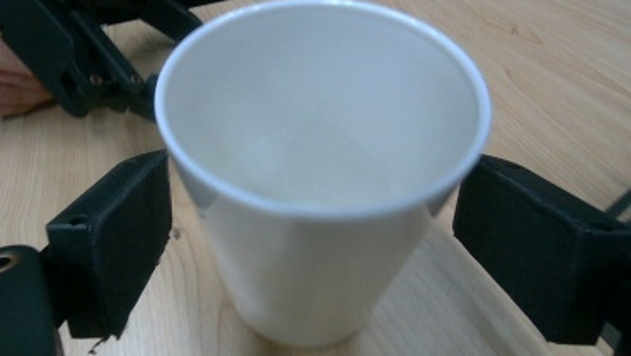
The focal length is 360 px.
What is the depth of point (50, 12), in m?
0.15
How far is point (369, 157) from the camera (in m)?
0.13
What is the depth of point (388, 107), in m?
0.11
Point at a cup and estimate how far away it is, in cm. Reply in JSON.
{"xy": [323, 107], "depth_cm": 12.4}
